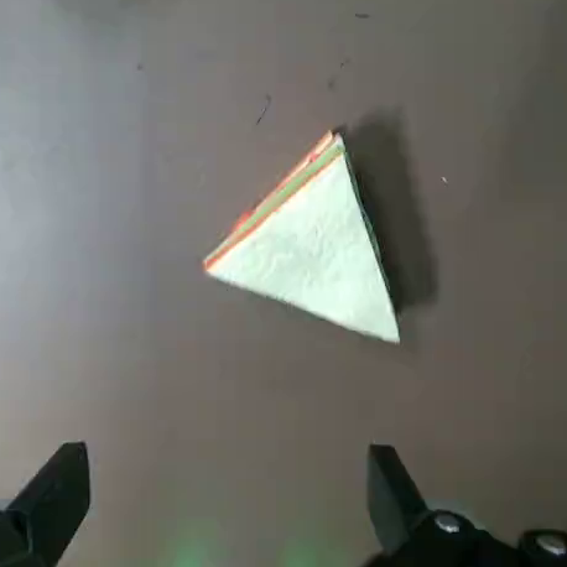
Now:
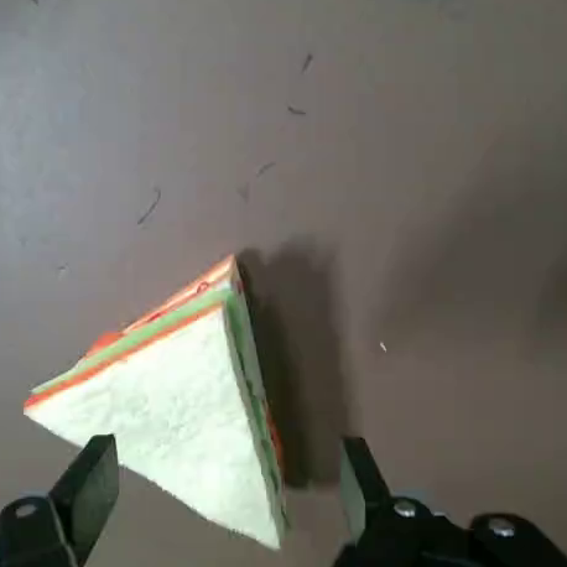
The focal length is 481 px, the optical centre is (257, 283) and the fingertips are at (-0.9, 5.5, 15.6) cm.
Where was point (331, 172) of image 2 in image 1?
[392, 56]
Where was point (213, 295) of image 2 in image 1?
[330, 151]
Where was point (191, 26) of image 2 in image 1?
out of view
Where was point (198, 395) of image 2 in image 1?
[332, 224]
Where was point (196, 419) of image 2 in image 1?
[331, 244]
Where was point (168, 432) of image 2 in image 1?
[313, 260]
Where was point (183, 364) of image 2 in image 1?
[320, 201]
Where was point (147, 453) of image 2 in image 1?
[299, 282]
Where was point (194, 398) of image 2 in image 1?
[330, 227]
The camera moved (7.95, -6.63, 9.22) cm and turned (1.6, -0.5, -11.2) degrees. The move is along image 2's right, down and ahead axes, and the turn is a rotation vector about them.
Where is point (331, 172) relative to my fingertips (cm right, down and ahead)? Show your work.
In image 1: (392, 56)
Lens distortion: small
With the camera's turn undone = (392, 56) rotated by (-1.6, 0.5, 11.2) degrees = (435, 102)
Shift in x = 435 − 331 = 104 px
Pixels from centre = 435 − 257 = 178 px
Depth = (focal length × move right − pixels from centre × move ahead) ÷ shift = (481 × 7.95 − 178 × 9.22) ÷ 104 = (3823.95 − 1641.16) ÷ 104 = 2182.79 ÷ 104 = 21.0 cm
Right of the camera = (x − centre x) × depth ÷ focal length = (331 − 257) × 21.0 ÷ 481 = 3.2 cm
Down from the camera = (y − centre y) × depth ÷ focal length = (172 − 283) × 21.0 ÷ 481 = -4.8 cm
From the fingertips = (right, down, depth) − fingertips = (3.2, -4.8, 21.0) − (-0.9, 5.5, 15.6) = (4.1, -10.3, 5.4) cm
Between the fingers? no
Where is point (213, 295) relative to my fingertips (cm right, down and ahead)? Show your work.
In image 1: (330, 151)
Lens distortion: small
With the camera's turn undone = (330, 151) rotated by (-1.6, 0.5, 11.2) degrees = (357, 182)
Shift in x = 357 − 213 = 144 px
Pixels from centre = 357 − 257 = 100 px
Depth = (focal length × move right − pixels from centre × move ahead) ÷ shift = (481 × 7.95 − 100 × 9.22) ÷ 144 = (3823.95 − 922) ÷ 144 = 2901.95 ÷ 144 = 20.2 cm
Right of the camera = (x − centre x) × depth ÷ focal length = (213 − 257) × 20.2 ÷ 481 = -1.8 cm
Down from the camera = (y − centre y) × depth ÷ focal length = (295 − 283) × 20.2 ÷ 481 = 0.5 cm
From the fingertips = (right, down, depth) − fingertips = (-1.8, 0.5, 20.2) − (-0.9, 5.5, 15.6) = (-0.9, -5.0, 4.6) cm
Between the fingers? no
